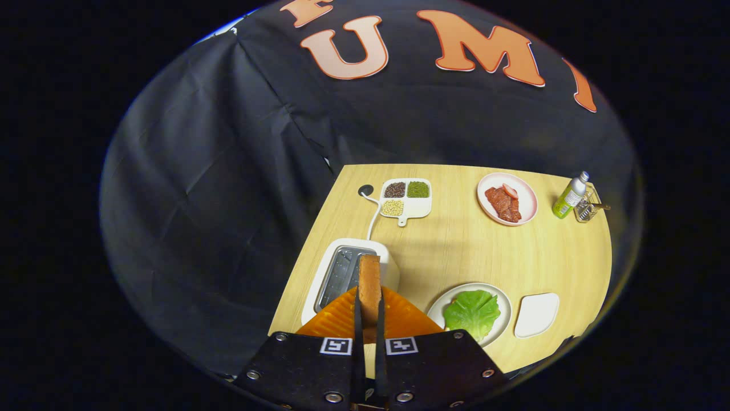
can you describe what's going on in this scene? a gripper is holding a brown slice that looks like bread over a light wood table, close to a white toaster. there are also plates with lettuce and reddish meat, a divided dish, and a bottle by a small wire holder. big orange and pinkish letters hang on dark cloth in the back.
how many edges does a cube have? 12 edges
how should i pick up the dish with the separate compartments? keep it level and lift it slowly so nothing spills out of the compartments.
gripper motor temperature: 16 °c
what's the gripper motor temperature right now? 16 °c
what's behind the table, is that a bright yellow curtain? no, the cloth back there is black
Estimate the true distance between the round plate at [502, 308] and the leafy greens at [472, 313]. (in m) No need to be exact. Leave out the unit. 0.08
